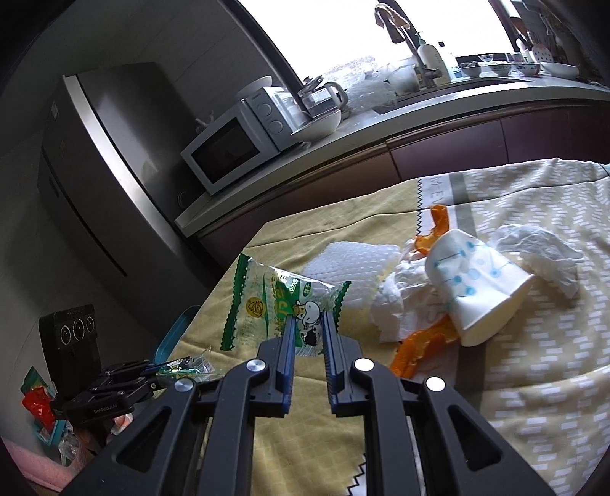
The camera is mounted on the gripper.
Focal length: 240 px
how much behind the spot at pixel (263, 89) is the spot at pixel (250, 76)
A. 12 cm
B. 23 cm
B
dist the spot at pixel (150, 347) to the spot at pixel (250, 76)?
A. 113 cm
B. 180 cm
B
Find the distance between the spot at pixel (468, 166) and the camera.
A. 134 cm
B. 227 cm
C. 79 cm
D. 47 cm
D
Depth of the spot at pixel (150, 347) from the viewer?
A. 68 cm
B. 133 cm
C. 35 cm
B
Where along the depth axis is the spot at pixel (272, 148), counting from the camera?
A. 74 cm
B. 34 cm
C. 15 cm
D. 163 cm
A
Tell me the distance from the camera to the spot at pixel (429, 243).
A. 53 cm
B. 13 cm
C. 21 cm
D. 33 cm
C
